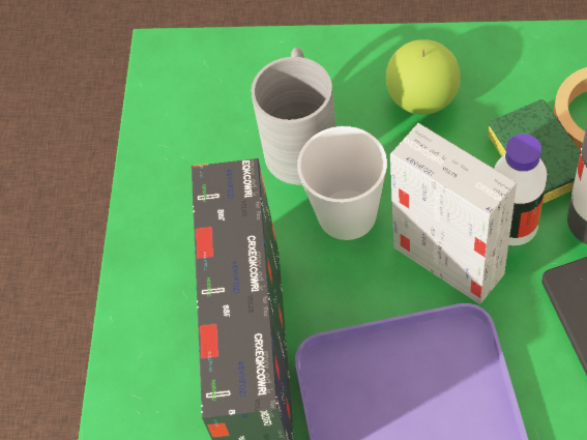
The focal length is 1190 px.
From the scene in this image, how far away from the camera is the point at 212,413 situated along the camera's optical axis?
875 mm

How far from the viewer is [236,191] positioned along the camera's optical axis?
3.178 feet

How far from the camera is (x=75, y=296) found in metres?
2.116

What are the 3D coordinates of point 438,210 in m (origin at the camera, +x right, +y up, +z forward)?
(0.122, 0.008, 0.992)

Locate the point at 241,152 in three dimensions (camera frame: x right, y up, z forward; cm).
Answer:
(-5.1, 6.7, 118.5)

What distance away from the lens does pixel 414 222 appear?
40.99 inches

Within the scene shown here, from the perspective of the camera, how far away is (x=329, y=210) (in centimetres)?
106.4

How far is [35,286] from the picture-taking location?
213.3cm

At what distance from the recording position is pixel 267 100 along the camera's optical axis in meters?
1.137

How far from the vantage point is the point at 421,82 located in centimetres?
113.5

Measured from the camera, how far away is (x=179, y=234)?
114.5 centimetres
